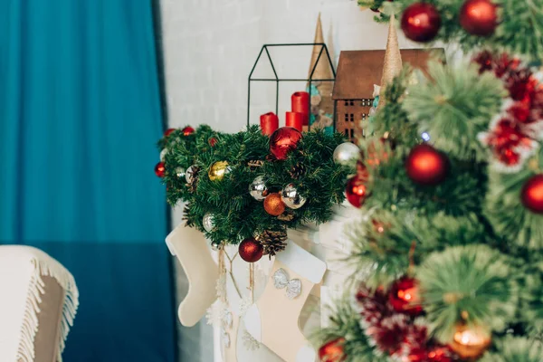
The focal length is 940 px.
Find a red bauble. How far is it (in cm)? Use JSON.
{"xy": [426, 165], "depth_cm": 191.1}
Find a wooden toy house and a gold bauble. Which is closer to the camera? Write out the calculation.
Wooden toy house: pixel (363, 85), depth: about 322.2 cm
Gold bauble: pixel (470, 341), depth: about 188.2 cm
Comparison: 188.2 < 322.2
Closer to the camera: gold bauble
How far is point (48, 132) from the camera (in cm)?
525.6
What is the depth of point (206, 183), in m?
3.069
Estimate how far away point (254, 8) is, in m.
4.639
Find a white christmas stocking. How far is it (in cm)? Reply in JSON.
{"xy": [194, 272], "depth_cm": 391.3}
